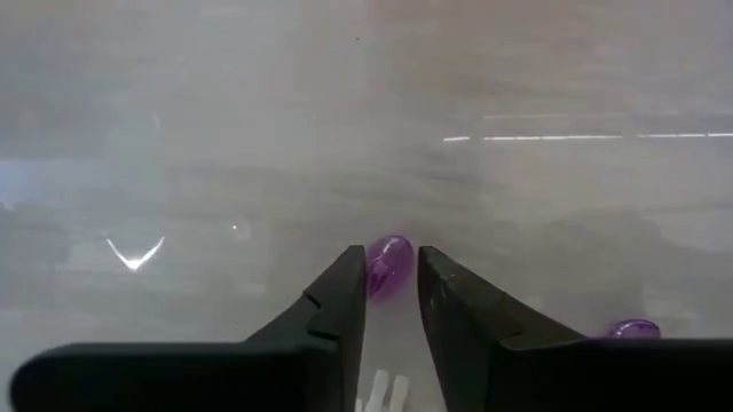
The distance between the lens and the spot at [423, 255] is 0.100 m.
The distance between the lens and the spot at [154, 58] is 0.127 m.
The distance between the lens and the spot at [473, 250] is 0.112 m.
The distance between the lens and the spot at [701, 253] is 0.103 m.
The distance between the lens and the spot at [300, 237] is 0.120 m.
